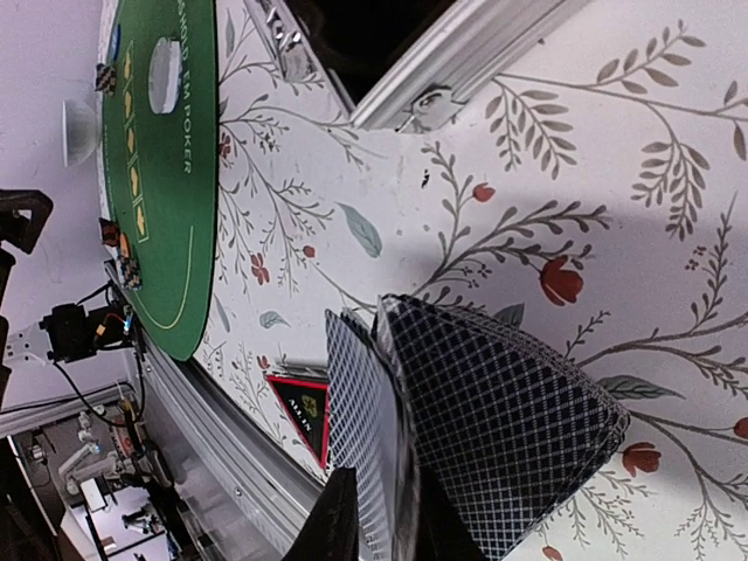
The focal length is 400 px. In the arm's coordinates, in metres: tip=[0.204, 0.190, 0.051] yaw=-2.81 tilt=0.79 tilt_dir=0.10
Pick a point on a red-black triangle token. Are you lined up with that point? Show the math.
Red-black triangle token: pixel (305, 397)
Spot straight below the gripper: (419, 453)
Gap right in the picture: about -0.083 m
Gap up in the picture: about -0.027 m, after correcting for the viewing angle (in raw pixels, the point is above the landing spot)
Picture right, in the arm's axes = (cos(yaw), sin(yaw)) = (cos(-2.81), sin(-2.81)) = (-0.946, -0.326)
Picture up, in the arm's axes = (-sin(yaw), cos(yaw)) = (0.326, -0.946)
Move = gap right * picture right + gap up * picture up = -0.083 * (-0.946, -0.326) + (-0.027) * (0.326, -0.946) = (0.070, 0.053) m
New position = tip + move = (0.204, 0.190) + (0.070, 0.053) = (0.274, 0.243) m
Length of the move = sqrt(0.070^2 + 0.053^2) = 0.088 m
Lined up (within 0.02 m)? 0.088 >= 0.02, so no
